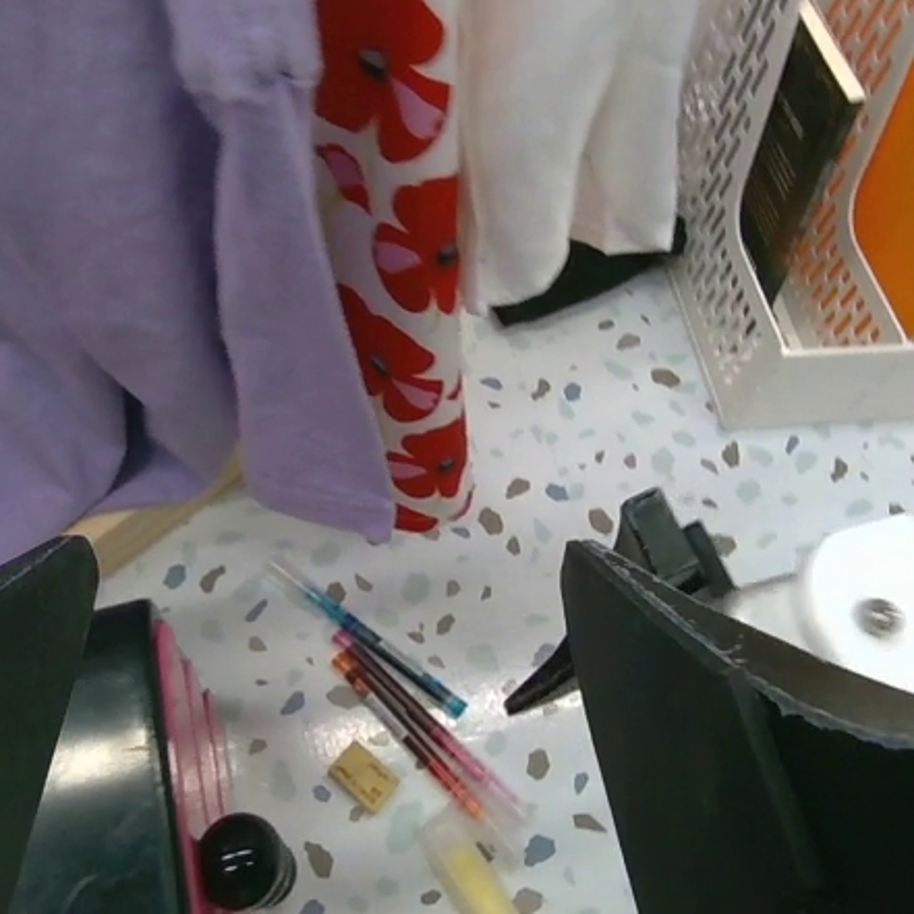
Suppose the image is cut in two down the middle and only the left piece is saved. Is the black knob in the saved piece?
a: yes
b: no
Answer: a: yes
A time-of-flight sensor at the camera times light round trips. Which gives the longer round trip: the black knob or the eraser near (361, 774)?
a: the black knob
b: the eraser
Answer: b: the eraser
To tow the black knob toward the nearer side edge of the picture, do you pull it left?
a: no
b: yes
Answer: b: yes
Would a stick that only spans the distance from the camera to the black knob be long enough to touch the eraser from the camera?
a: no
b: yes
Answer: a: no
